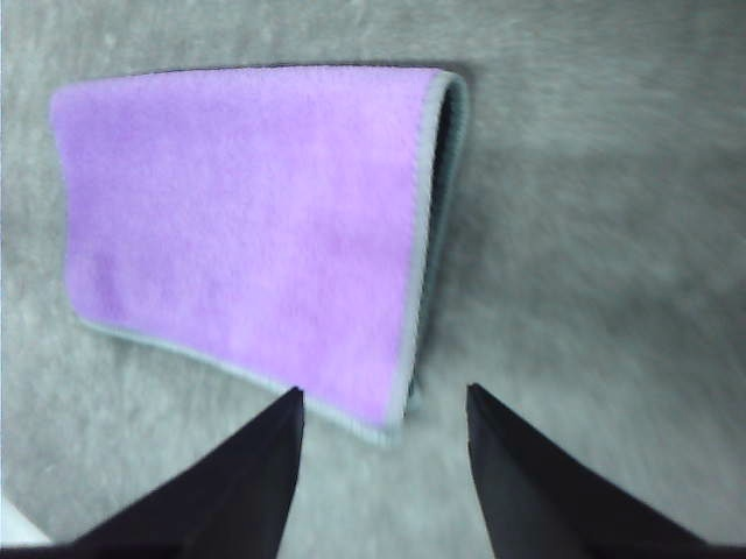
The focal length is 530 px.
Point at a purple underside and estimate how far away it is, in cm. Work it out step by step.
Position in the image: (241, 200)
Endpoints: (215, 359), (246, 69)
Size in the image = √((246 − 215)² + (359 − 69)²) = 292 px
Real size ≈ 12.5 cm
Depth = focal length × real size / size in the image = 530 × 12.5 / 292 = 22.7 cm
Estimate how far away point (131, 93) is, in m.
0.244
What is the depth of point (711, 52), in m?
0.144
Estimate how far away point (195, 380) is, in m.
0.257
